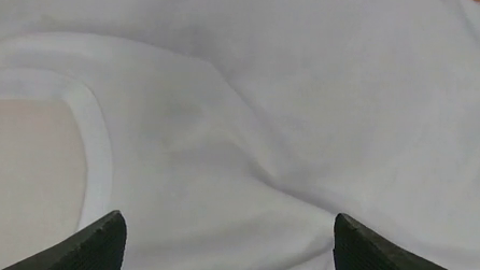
Prompt: Splitting the image down the middle, would the right piece hold less or more of the ribbed crew collar at x=95, y=135 than the left piece?
Response: less

Prompt: To hold on to the ribbed crew collar at x=95, y=135 with a single half-width crop, which side should I cut away, left or right?
Response: right

